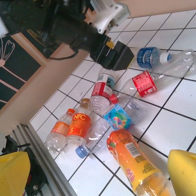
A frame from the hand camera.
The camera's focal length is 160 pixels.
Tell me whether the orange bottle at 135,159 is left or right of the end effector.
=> Right
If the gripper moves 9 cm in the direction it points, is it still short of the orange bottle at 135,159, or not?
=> Yes
